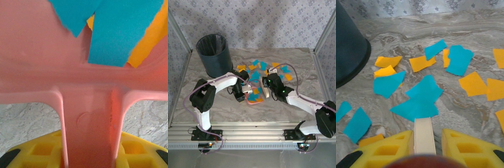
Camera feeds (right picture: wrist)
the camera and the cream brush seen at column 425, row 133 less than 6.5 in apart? yes
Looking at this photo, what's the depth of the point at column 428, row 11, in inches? 18.5 in
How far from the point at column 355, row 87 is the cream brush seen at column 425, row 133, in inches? 12.5 in
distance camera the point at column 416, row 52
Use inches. 14.9 in
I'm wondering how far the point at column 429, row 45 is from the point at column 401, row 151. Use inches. 13.8 in
